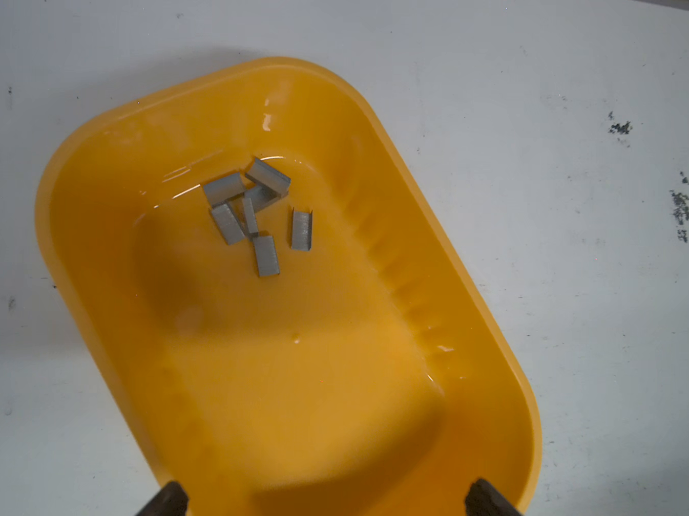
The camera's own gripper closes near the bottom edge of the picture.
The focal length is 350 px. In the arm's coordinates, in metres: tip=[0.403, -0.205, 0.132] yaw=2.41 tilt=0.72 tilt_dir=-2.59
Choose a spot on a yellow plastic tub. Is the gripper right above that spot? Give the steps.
Yellow plastic tub: pixel (325, 393)
Spot straight below the gripper: (274, 436)
Offset right in the image ≈ 0.031 m
Offset up in the image ≈ 0.022 m
Image right, in the arm's axes = (cos(yaw), sin(yaw)) = (cos(2.41), sin(2.41)) = (-0.744, 0.668)
Image up, in the arm's axes = (-sin(yaw), cos(yaw)) = (-0.668, -0.744)
Move = offset right × image right + offset up × image up = 0.031 × (-0.744, 0.668) + 0.022 × (-0.668, -0.744) = (-0.038, 0.004) m
New position = tip + move = (0.403, -0.205) + (-0.038, 0.004) = (0.365, -0.201) m
Length of the move = √((-0.038)² + 0.004²) = 0.038 m
Lined up (within 0.02 m)? 0.038 ≥ 0.02, so no
